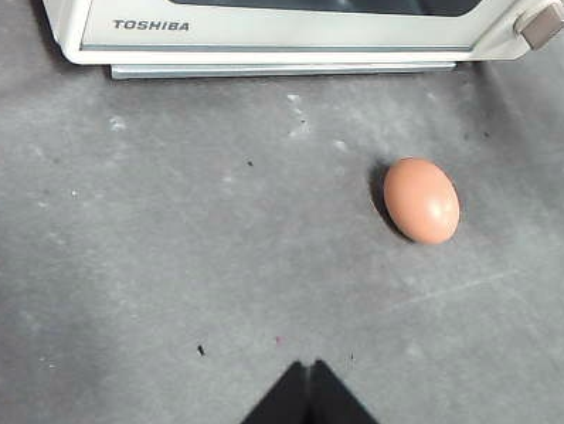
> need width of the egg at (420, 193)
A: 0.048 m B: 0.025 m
A
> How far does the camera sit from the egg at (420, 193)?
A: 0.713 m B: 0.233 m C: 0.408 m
C
